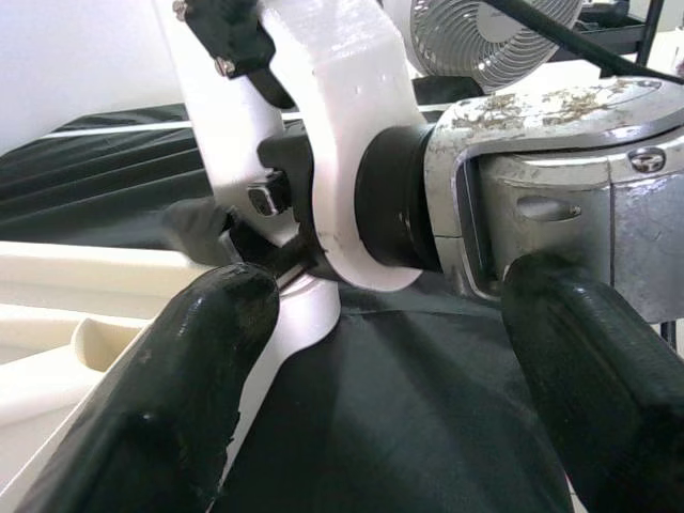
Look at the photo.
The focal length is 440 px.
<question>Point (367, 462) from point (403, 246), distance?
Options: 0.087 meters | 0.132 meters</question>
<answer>0.132 meters</answer>
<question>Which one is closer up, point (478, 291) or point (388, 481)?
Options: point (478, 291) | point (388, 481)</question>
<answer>point (478, 291)</answer>
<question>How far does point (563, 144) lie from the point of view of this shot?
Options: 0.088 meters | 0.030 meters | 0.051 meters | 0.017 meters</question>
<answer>0.088 meters</answer>
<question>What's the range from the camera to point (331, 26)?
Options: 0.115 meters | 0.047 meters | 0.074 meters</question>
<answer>0.115 meters</answer>
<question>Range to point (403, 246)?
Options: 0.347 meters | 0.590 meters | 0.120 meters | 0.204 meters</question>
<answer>0.120 meters</answer>
